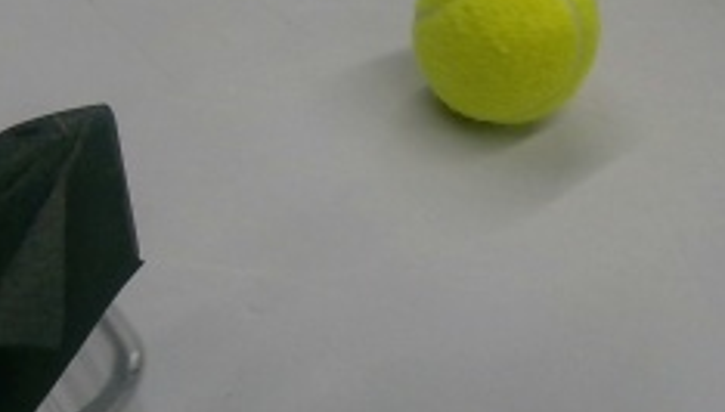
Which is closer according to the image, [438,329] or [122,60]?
[438,329]

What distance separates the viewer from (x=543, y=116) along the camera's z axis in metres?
0.252

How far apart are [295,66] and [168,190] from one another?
0.079 meters

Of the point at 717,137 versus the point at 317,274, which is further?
the point at 717,137

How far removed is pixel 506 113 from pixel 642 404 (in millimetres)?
103

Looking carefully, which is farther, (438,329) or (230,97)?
(230,97)

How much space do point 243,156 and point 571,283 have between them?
0.370 feet

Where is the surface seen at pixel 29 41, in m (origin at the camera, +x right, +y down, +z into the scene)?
(-0.127, -0.063, 0.266)

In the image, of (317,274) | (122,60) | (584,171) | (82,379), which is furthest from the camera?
(122,60)

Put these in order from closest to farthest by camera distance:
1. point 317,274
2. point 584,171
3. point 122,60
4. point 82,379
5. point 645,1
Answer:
point 82,379 → point 317,274 → point 584,171 → point 122,60 → point 645,1

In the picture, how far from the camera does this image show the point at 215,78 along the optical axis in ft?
0.840

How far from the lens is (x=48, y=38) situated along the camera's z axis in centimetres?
26.8

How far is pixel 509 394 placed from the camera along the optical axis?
169 mm

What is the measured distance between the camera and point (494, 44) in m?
0.207

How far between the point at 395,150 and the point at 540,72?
0.056 m

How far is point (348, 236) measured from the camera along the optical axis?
0.667 feet

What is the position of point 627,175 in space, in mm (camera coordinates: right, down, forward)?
(94, -11, 230)

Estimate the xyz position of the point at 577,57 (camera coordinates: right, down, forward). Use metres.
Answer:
(0.072, -0.050, 0.216)

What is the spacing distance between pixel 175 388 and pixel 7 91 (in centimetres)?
13.8

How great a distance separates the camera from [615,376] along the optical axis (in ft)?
0.569

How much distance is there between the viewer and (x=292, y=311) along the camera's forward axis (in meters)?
0.184

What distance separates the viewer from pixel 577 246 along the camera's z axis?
205mm

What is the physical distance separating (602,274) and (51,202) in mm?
163
